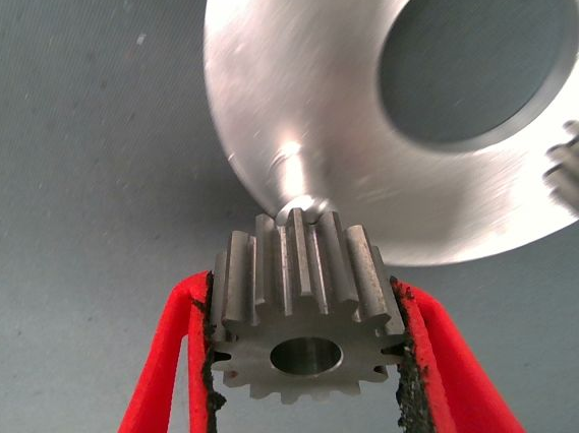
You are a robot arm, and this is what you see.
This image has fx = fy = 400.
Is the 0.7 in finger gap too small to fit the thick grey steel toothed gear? yes
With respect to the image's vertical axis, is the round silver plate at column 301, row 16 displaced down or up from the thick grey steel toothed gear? up
